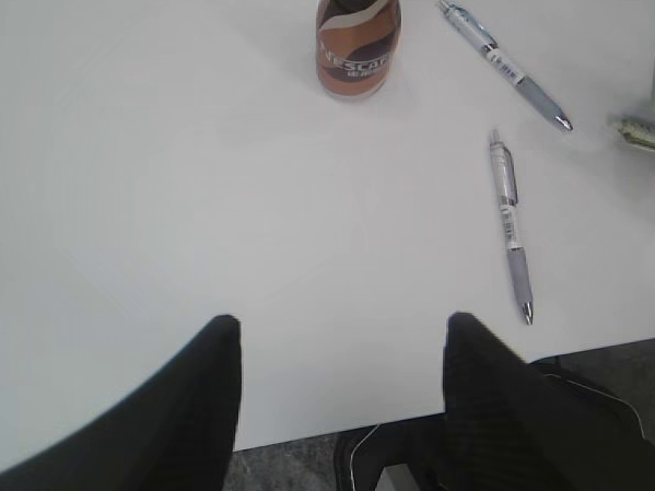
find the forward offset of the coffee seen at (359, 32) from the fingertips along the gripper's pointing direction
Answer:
Approximately 251 millimetres.
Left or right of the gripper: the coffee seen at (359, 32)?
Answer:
Right.
